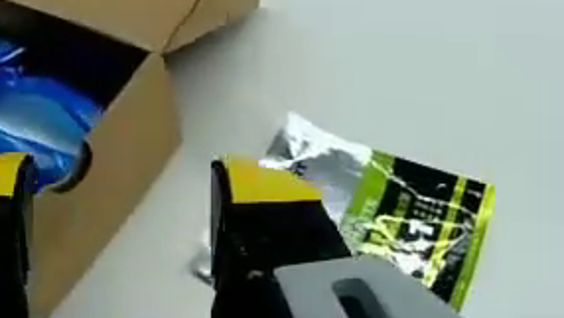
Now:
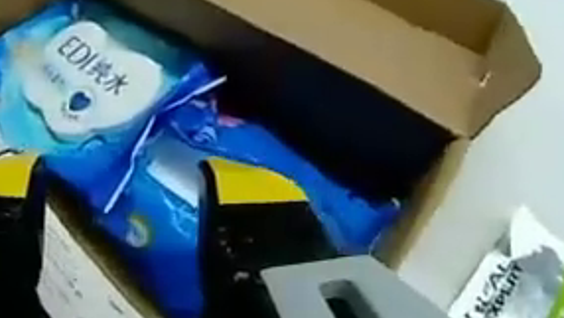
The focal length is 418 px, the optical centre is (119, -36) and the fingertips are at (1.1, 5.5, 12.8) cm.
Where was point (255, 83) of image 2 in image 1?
[48, 52]
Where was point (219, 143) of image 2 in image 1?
[19, 90]
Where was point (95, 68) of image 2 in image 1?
out of view
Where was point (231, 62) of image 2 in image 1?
[29, 39]
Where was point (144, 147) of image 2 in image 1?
out of view
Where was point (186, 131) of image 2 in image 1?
out of view
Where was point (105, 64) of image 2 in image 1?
out of view
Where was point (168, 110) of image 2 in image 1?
out of view
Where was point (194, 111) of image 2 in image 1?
[5, 74]
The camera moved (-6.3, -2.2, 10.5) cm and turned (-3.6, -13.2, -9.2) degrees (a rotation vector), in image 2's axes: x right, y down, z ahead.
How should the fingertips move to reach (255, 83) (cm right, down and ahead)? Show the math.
Same point in image 1: (48, 52)
Lens distortion: too large to triangulate
Depth by eye: about 19.4 cm
Right of the camera: about 6.7 cm
Down from the camera: about 5.9 cm
From the fingertips = (right, down, depth) - fingertips = (6.7, 5.9, 19.4) - (1.1, 5.5, 12.8) = (5.6, 0.4, 6.6) cm
If I closed now, would that point be between the fingertips? no
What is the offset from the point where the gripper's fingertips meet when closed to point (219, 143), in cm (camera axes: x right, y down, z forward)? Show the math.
Same point in image 1: (19, 90)
Lens distortion: too large to triangulate
Depth by eye: about 17.7 cm
Right of the camera: about 4.6 cm
Down from the camera: about 8.2 cm
From the fingertips = (right, down, depth) - fingertips = (4.6, 8.2, 17.7) - (1.1, 5.5, 12.8) = (3.5, 2.7, 4.9) cm
If I closed now, would that point be between the fingertips? no
